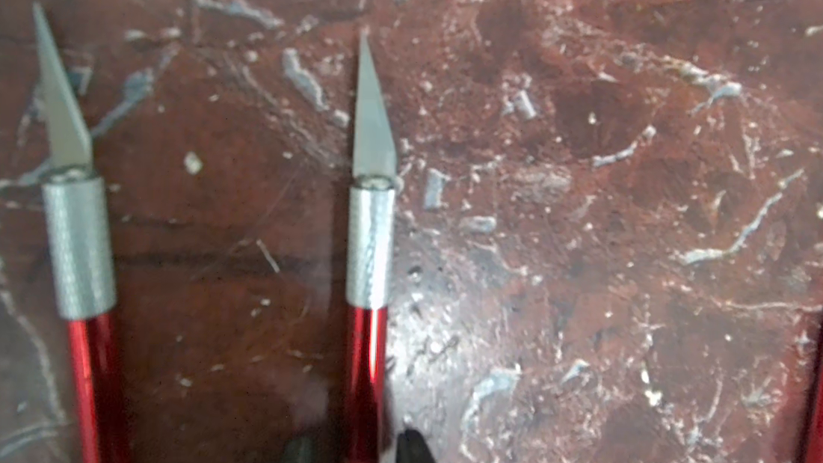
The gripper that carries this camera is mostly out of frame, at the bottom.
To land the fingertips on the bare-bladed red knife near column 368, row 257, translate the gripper 0.3 cm to the right, 3.5 cm up and 0.9 cm forward.
